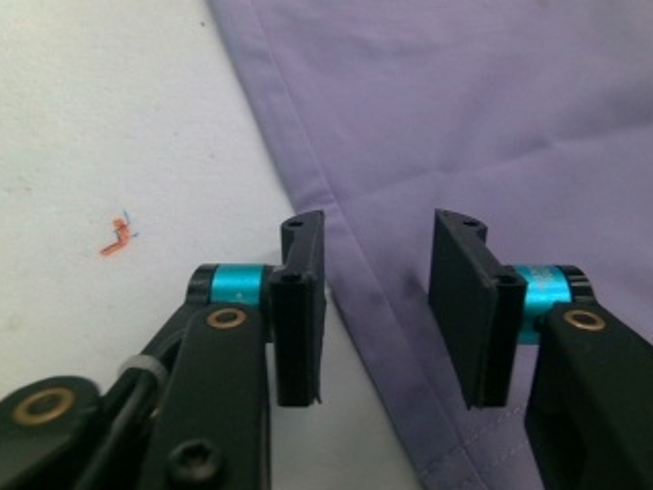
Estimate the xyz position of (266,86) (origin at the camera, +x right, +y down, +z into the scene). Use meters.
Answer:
(-0.020, -0.053, 0.150)

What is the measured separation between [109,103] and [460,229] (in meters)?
0.118

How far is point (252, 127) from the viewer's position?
140 millimetres

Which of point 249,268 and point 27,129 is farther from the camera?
point 27,129

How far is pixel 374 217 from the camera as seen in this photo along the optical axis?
114mm

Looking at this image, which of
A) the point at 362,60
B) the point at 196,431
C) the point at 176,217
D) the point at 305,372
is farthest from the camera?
the point at 362,60

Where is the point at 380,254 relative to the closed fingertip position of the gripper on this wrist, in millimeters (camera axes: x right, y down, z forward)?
(0, -5, -5)

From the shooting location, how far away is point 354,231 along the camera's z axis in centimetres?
11.0

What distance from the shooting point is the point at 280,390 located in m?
0.081

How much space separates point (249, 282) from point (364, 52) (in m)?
0.114

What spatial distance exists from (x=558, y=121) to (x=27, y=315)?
169 millimetres

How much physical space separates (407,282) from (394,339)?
0.60 inches

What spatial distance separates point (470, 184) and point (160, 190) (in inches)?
3.53

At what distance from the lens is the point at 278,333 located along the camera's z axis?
77mm

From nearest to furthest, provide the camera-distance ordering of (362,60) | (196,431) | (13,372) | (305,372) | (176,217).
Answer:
(196,431)
(305,372)
(13,372)
(176,217)
(362,60)

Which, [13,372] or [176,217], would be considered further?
[176,217]

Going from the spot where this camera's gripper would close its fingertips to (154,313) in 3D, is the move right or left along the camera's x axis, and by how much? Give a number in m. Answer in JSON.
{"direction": "left", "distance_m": 0.055}

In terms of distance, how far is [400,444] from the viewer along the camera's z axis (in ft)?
0.306

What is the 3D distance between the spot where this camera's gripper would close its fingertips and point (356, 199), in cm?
2.4

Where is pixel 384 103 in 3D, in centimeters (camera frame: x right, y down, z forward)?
(2.0, -4.8, 14.9)

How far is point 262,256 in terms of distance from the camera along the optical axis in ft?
0.384

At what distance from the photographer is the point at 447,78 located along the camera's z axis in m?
0.156

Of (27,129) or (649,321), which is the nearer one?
(649,321)

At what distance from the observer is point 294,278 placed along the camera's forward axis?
0.076 metres

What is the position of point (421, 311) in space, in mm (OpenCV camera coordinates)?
(22, 15, 101)

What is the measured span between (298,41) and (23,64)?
0.094 m

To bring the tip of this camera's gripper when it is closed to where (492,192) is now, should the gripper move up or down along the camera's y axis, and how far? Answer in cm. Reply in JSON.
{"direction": "up", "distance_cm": 2.3}
